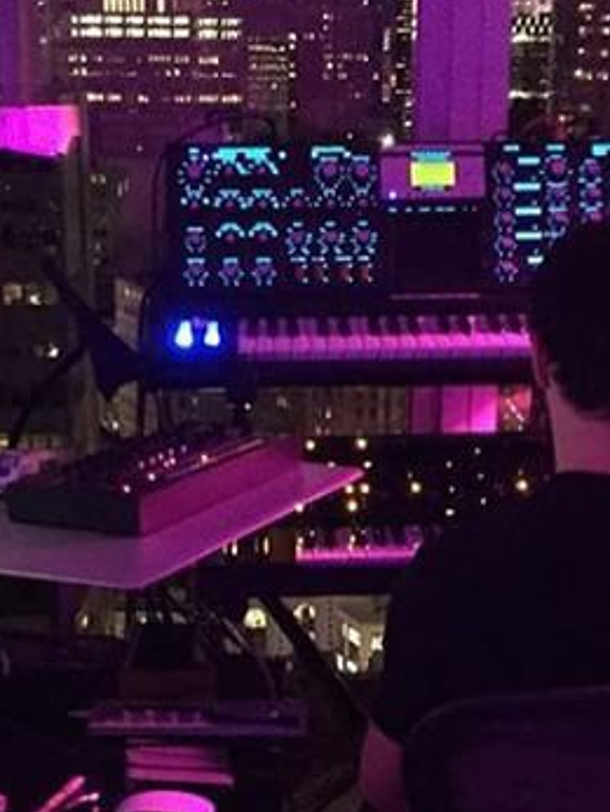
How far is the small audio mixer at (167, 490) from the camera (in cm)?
180.7
